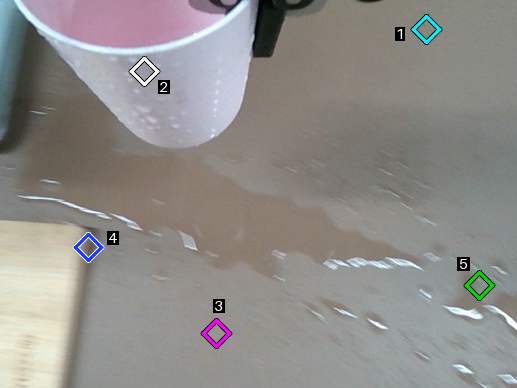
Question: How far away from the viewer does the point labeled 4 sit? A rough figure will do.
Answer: Around 34 cm

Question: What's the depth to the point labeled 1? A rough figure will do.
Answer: Around 40 cm

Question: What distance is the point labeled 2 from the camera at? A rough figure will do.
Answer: Around 12 cm

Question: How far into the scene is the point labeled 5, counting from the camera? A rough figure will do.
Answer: Around 35 cm

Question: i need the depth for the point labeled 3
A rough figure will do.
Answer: Around 33 cm

